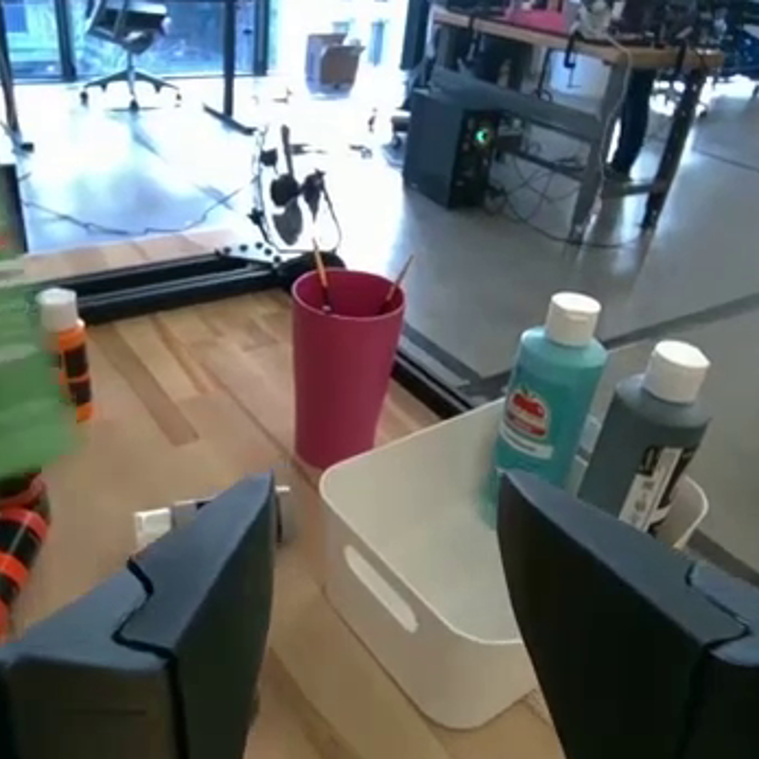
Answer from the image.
Which half of the picture (left or right) would you mask so that the orange bottle at [64, 327] stays visible? Answer in JSON. -> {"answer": "right"}
If I crop the image to keep only what lies right of the gripper, will the orange bottle at [64, 327] still be in the crop? Answer in JSON. -> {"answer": "no"}
In standard image coordinates, is the x value of the white cap at [676, 370] greater than half the image width? Answer in JSON. -> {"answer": "yes"}
Should the camera swing right or left to bring the white cap at [676, 370] toward the centre of the view? Answer in JSON. -> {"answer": "right"}
